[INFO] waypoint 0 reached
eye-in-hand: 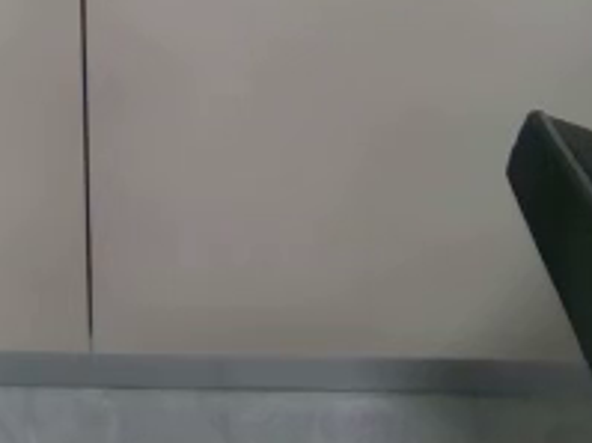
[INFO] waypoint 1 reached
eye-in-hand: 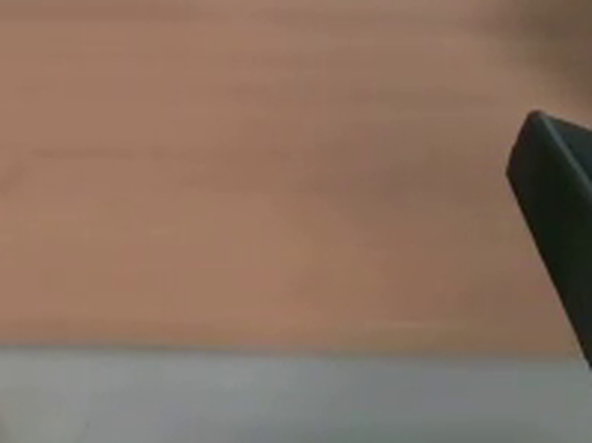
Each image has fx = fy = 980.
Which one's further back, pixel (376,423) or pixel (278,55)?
pixel (278,55)
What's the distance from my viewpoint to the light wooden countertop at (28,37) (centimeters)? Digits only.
54.9
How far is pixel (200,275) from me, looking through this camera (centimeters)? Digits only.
42.4
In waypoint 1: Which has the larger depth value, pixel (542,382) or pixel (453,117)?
pixel (453,117)
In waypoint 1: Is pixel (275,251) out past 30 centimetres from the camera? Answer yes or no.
yes
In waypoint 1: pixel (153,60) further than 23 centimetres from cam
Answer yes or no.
yes
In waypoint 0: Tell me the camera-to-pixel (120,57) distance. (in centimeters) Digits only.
62.3
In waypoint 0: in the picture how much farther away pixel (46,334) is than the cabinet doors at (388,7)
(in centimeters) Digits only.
18.0
